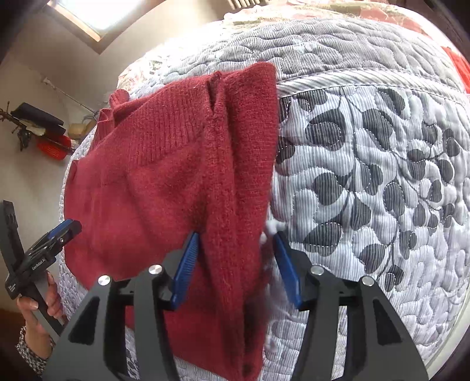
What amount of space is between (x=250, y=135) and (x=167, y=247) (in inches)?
4.21

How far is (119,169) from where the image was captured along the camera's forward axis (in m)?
0.18

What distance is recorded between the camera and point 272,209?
119 mm

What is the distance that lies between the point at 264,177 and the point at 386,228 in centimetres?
9.4

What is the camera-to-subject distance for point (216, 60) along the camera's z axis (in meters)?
0.14

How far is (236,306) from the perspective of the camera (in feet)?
0.34

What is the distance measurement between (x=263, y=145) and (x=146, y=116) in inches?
4.95

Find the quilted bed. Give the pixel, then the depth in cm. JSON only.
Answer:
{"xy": [367, 176], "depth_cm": 9.3}

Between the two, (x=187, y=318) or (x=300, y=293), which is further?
(x=187, y=318)

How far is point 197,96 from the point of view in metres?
0.13

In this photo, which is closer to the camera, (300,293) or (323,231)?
(300,293)

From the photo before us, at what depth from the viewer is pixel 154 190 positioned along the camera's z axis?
146 mm

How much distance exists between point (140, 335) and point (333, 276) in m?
0.09

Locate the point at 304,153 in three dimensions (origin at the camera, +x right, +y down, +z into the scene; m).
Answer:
(0.043, -0.025, 0.107)

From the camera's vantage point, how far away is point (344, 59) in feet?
0.29

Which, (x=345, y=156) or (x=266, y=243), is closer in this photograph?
(x=345, y=156)

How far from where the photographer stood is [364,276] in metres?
0.06

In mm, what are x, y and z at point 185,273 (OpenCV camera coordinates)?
(-27, 42, 87)
